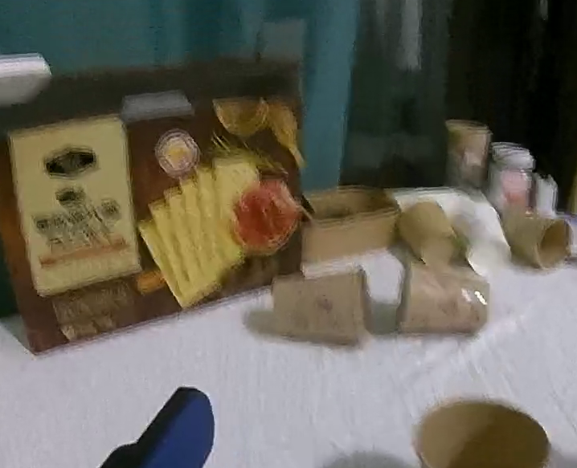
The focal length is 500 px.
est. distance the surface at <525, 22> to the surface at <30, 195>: 121.7 cm.
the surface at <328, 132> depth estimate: 67.1 cm.
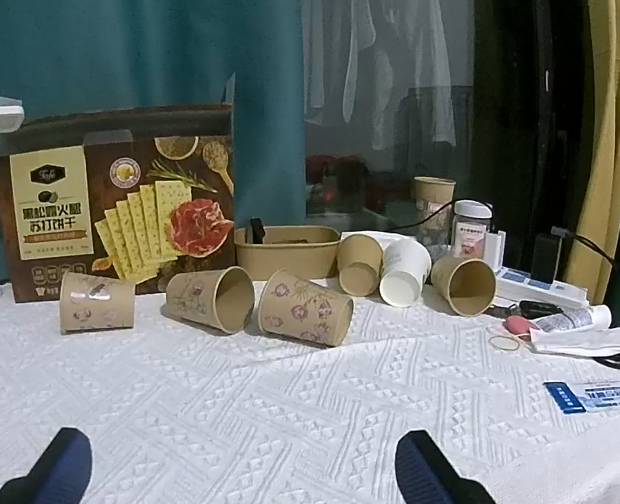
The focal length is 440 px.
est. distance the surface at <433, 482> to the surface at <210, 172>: 53.5 cm.
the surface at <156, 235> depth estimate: 57.0 cm.
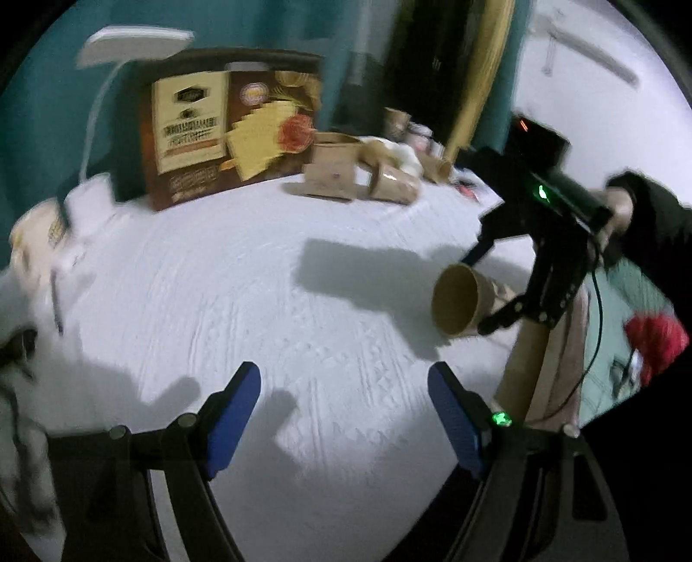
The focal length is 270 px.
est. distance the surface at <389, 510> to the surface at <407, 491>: 2.0 cm.
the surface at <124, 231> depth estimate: 29.1 cm.
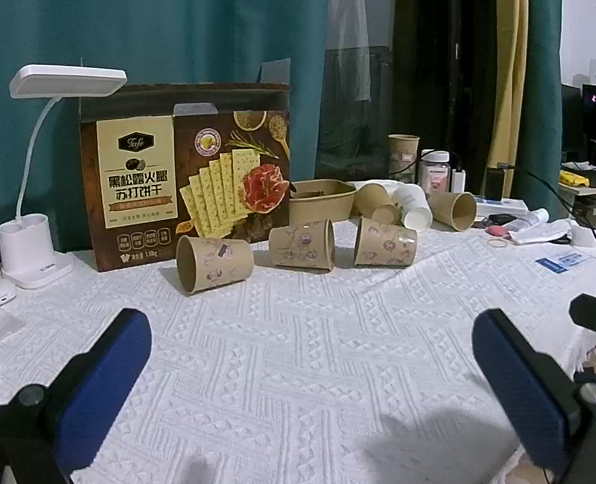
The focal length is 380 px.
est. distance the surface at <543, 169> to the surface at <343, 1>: 110.1 cm.
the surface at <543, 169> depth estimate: 108.6 cm.
